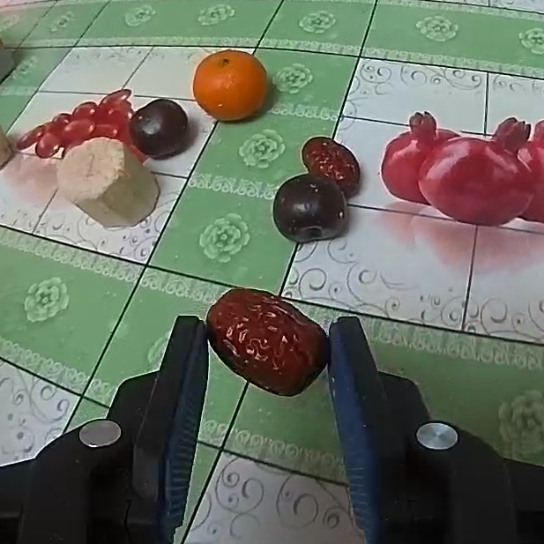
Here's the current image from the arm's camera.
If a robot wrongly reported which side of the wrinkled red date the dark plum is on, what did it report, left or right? right
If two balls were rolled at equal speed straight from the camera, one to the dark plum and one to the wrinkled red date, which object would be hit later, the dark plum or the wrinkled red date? the dark plum
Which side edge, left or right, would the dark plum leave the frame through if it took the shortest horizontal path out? left
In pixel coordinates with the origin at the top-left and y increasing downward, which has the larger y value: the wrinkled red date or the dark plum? the wrinkled red date
